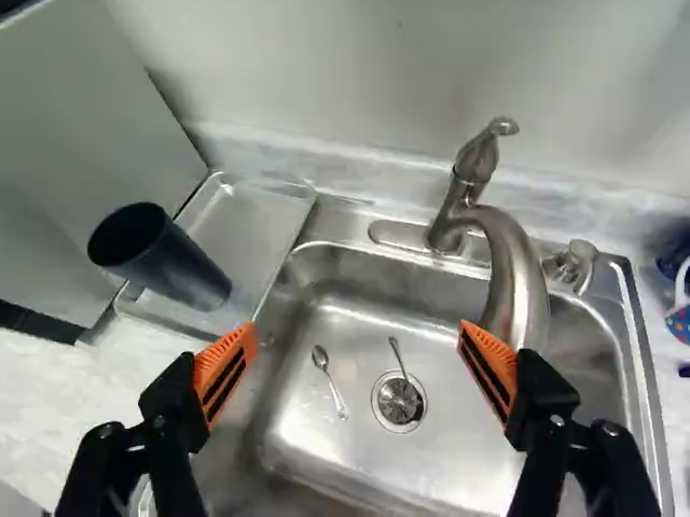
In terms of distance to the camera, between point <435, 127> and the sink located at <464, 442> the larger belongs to the sink located at <464, 442>.
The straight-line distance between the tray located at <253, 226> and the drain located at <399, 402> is four hundred fifty-six millimetres.
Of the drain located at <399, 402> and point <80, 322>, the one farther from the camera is the drain located at <399, 402>.
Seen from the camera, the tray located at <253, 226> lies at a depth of four hundred ninety-nine millimetres.
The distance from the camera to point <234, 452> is four hundred twenty-nine millimetres.
